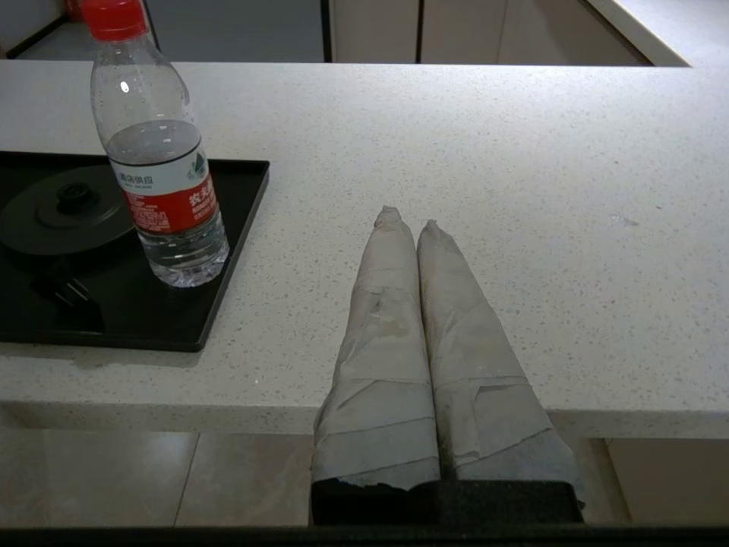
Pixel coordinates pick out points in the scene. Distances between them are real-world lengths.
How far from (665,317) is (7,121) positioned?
0.767m

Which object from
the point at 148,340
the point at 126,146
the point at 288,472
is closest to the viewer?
the point at 126,146

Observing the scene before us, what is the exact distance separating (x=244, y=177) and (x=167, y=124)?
0.683 feet

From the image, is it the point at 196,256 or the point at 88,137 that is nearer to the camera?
the point at 196,256

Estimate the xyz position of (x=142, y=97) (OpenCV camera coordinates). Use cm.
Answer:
(-14.0, -11.1, 31.1)

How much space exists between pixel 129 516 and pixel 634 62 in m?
1.427

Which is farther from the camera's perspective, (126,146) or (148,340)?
(148,340)

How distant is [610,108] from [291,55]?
4.937 ft

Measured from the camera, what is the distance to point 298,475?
43.44 inches

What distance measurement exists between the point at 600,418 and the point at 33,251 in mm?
470

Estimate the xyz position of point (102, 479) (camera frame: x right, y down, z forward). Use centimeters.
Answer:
(-58.7, 46.2, 110.3)

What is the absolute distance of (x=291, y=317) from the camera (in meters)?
0.389

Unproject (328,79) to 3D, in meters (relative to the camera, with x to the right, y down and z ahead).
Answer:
(-0.053, -0.286, 0.724)

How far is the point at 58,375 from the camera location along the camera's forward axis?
1.144 feet

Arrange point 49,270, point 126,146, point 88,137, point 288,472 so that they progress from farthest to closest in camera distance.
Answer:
point 288,472 → point 88,137 → point 49,270 → point 126,146

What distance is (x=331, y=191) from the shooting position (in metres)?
0.513

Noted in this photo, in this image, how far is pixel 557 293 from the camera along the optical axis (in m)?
0.405

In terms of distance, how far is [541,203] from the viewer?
1.622 ft

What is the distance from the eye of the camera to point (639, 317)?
1.267 ft

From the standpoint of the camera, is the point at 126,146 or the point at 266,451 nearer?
the point at 126,146

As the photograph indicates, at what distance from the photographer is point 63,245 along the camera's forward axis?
1.408 feet

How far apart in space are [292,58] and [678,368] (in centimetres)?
185.0

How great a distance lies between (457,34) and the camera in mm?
1880
